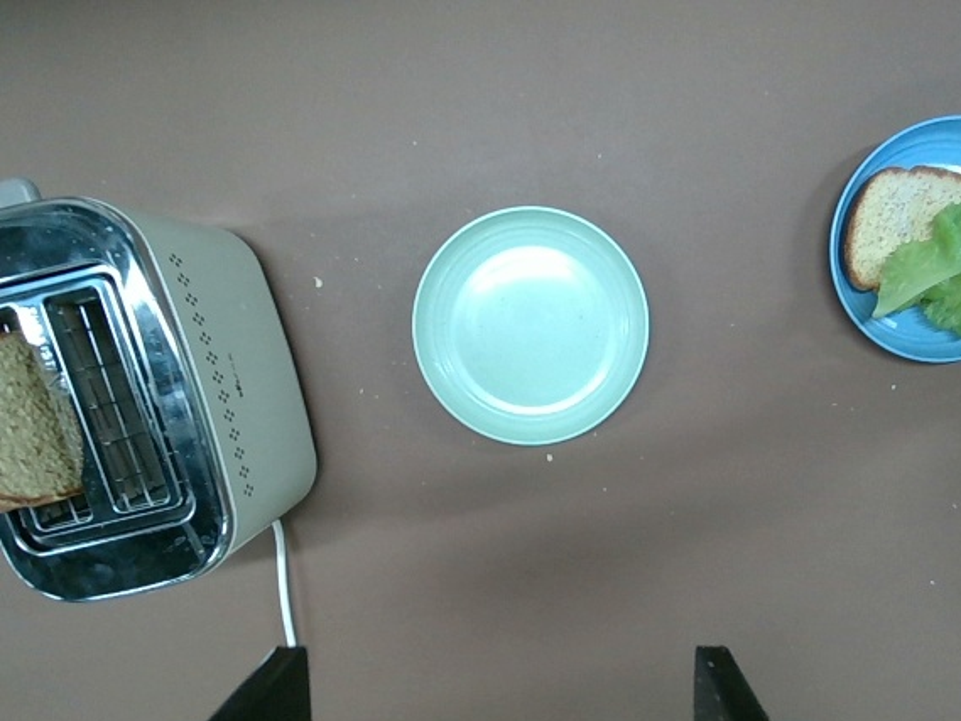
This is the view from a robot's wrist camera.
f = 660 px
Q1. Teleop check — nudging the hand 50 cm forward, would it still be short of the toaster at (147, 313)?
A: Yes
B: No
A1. B

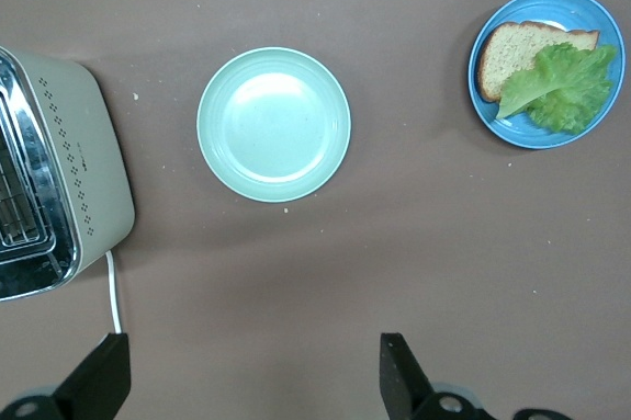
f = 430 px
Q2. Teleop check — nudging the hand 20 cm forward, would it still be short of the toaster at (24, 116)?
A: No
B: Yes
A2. B

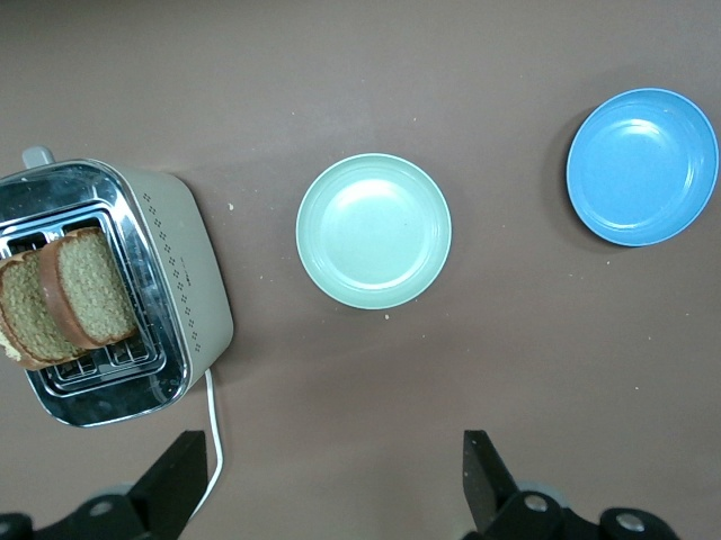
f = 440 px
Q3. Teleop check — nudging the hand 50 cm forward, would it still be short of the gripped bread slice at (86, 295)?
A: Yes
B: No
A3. B

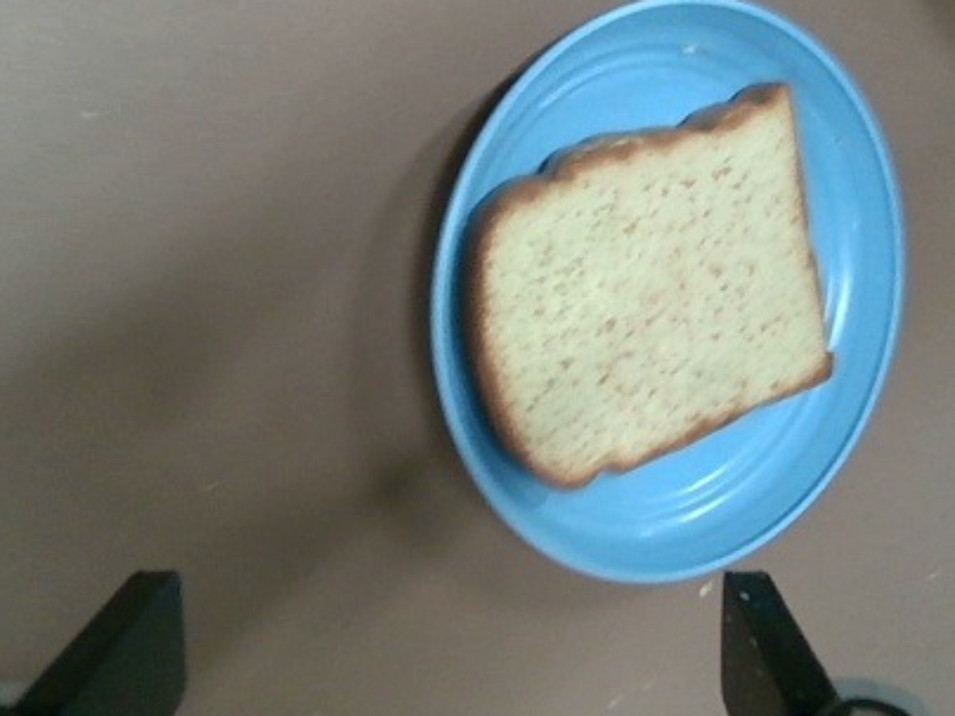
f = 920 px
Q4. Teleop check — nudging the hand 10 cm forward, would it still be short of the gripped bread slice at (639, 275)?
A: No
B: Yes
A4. B

